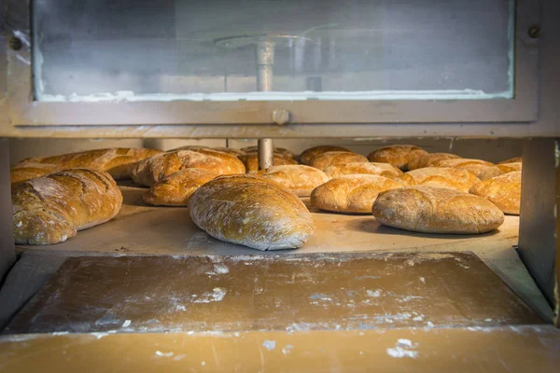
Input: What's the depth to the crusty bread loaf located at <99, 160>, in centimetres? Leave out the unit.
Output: 214.0
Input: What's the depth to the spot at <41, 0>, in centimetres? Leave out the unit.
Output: 93.9
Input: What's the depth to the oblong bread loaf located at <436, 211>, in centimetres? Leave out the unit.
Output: 138.6
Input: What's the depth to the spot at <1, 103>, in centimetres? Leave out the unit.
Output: 93.9
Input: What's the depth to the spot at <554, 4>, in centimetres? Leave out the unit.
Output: 92.7
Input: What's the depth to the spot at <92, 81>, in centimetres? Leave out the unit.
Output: 95.3
